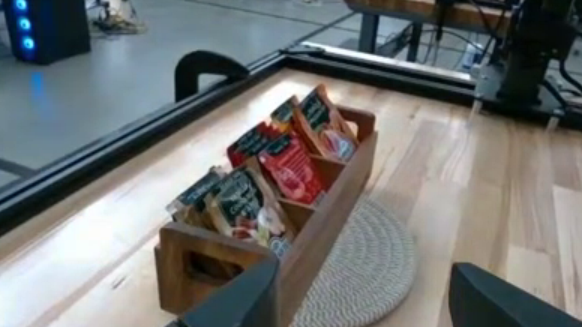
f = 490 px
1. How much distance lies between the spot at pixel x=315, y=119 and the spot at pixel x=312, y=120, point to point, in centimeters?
It's about 0.4 centimeters.
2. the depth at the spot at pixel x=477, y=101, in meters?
I'd estimate 0.694 meters.
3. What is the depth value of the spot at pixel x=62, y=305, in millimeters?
Its depth is about 313 millimeters.
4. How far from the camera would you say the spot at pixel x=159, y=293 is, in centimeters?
The spot at pixel x=159, y=293 sits about 29.5 centimeters away.
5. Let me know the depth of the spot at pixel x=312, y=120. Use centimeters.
Looks like 41.7 centimeters.
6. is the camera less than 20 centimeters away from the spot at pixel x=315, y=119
No
